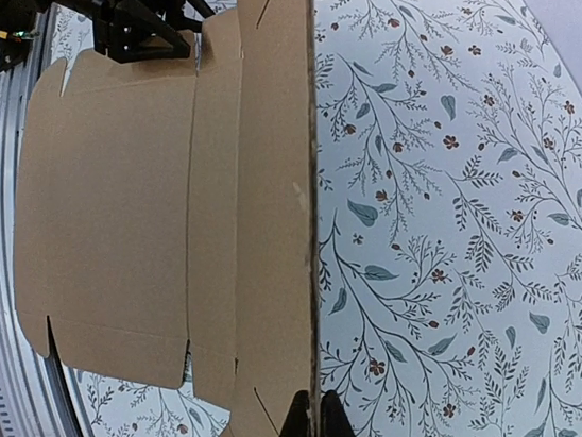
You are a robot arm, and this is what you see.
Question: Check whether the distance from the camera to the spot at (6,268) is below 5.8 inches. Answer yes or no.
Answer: No

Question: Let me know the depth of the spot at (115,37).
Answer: 11.0 inches

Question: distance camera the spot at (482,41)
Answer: 15.0 inches

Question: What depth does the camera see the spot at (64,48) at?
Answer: 17.1 inches

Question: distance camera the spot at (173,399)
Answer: 12.8 inches

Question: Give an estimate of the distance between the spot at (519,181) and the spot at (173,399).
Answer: 17.0 inches

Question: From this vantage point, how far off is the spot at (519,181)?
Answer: 13.4 inches

